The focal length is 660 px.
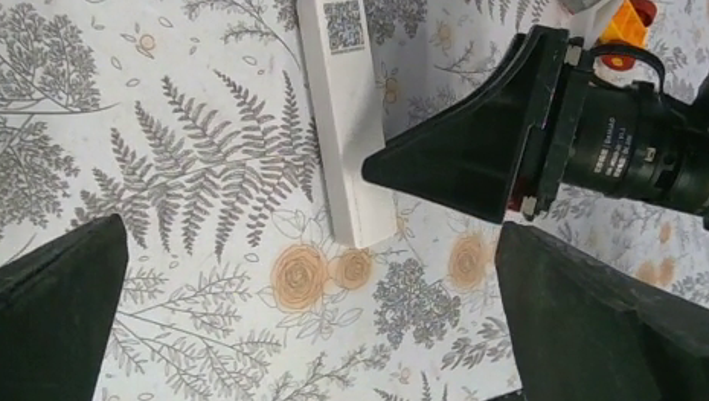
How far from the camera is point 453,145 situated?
34.8cm

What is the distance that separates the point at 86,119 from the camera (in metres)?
0.301

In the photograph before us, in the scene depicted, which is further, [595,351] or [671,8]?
[671,8]

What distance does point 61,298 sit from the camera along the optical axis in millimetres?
112

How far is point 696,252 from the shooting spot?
707mm

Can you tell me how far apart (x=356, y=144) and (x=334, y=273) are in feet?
0.266

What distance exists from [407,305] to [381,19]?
18.9cm

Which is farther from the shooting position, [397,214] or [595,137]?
[397,214]

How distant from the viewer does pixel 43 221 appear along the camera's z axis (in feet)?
0.964

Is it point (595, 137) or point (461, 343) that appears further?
point (461, 343)

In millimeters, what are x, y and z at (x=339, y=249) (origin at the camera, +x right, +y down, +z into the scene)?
(-10, 29, 406)

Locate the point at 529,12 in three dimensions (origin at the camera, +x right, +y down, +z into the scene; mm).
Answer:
(133, -143, 498)

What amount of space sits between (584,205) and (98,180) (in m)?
0.412

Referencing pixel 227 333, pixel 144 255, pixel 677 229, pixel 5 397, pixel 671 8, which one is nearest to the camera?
pixel 5 397

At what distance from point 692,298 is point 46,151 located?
663 millimetres

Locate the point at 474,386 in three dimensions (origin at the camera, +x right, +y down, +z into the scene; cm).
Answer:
(8.8, 13.7, 50.0)

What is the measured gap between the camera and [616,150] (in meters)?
0.337

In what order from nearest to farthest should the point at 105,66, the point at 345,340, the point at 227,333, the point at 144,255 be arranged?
the point at 105,66, the point at 144,255, the point at 227,333, the point at 345,340

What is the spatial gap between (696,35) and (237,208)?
54.3cm

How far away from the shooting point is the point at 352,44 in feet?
1.240

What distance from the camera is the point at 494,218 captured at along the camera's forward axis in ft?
1.127

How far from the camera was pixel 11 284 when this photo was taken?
104 mm

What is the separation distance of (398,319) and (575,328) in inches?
13.28
